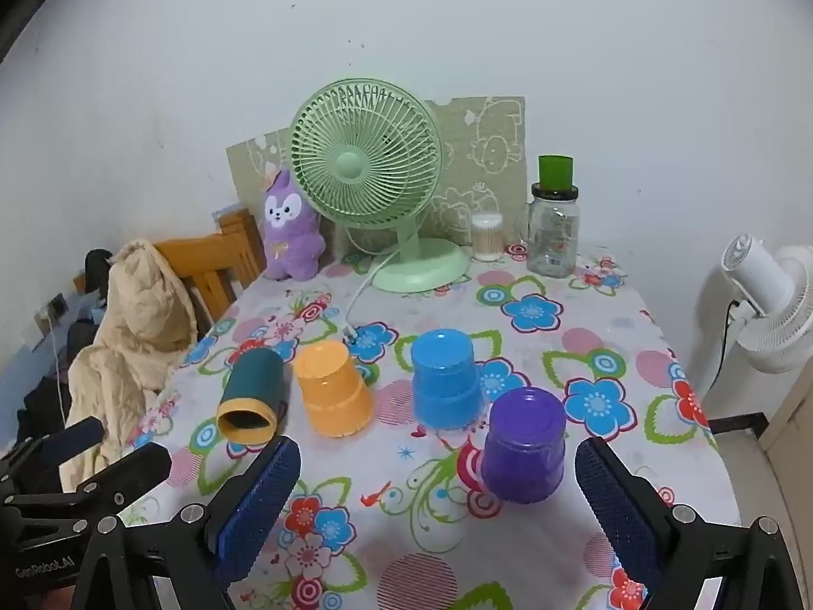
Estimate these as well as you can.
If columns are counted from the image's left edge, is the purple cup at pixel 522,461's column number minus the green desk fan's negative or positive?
positive

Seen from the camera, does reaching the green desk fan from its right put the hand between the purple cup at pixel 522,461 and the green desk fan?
yes

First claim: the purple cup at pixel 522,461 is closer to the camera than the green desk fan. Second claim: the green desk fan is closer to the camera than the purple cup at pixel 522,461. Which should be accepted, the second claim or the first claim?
the first claim

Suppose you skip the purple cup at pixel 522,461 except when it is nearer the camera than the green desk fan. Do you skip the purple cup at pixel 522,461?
no

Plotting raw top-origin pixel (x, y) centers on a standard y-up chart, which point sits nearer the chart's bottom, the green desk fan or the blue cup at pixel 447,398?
the green desk fan

